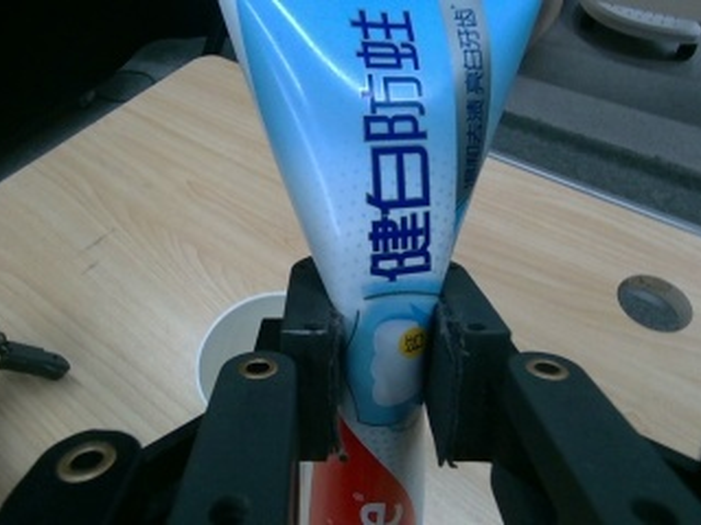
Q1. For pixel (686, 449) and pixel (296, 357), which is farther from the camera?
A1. pixel (686, 449)

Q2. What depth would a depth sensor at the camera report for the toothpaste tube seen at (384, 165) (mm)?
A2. 77

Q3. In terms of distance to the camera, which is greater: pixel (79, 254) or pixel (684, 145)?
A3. pixel (684, 145)

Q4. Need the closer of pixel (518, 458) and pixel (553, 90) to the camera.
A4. pixel (518, 458)

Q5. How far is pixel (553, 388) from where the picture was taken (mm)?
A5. 68

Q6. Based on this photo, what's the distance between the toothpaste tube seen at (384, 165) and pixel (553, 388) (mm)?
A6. 42

